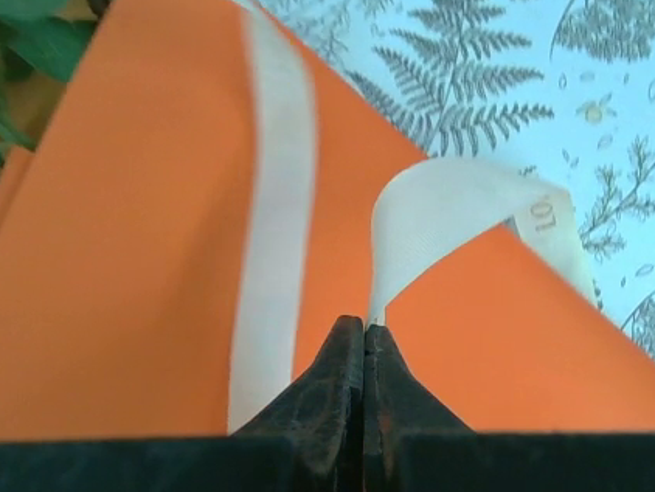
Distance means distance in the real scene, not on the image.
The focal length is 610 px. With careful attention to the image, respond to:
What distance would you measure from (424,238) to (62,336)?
15.4cm

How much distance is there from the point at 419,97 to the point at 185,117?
4.35 inches

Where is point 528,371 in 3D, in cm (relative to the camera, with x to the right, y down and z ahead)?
(7.8, 4.9, 23.2)

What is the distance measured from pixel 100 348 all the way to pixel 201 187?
75 mm

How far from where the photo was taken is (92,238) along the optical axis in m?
0.24

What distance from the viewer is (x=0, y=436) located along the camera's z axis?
22.4cm

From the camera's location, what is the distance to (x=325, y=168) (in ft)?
0.85

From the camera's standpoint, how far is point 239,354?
0.786 ft

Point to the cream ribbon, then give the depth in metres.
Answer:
[275, 180], 0.259 metres

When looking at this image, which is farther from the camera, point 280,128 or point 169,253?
point 280,128

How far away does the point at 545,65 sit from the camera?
0.29 metres

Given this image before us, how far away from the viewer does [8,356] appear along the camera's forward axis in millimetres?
231

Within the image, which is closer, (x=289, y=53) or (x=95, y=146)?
(x=95, y=146)

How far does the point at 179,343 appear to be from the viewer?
0.24m

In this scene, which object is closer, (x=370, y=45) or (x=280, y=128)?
(x=280, y=128)

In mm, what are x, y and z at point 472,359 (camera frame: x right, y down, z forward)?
(56, 44, 232)

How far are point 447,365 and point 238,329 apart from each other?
83 mm

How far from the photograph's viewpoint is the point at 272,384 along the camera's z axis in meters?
0.24

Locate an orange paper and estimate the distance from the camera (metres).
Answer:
(101, 272), 0.242 metres
